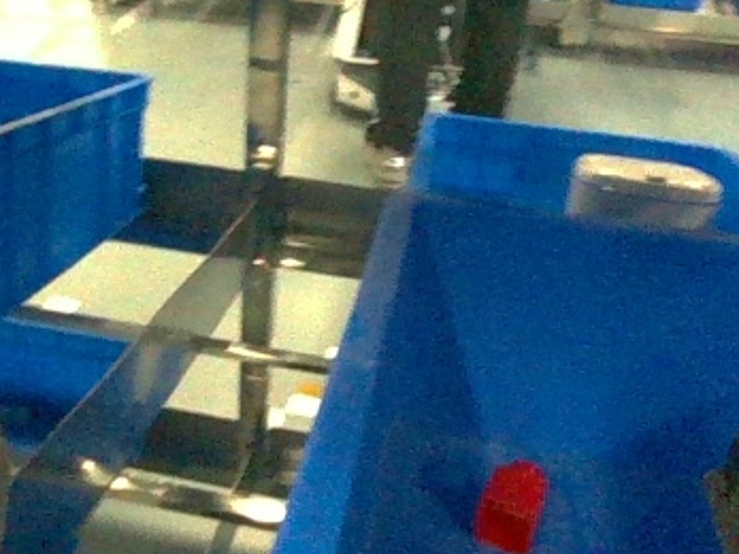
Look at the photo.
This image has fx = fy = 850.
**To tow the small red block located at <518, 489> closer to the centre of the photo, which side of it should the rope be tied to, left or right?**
Left.

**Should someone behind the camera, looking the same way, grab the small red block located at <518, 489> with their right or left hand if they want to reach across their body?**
Left.

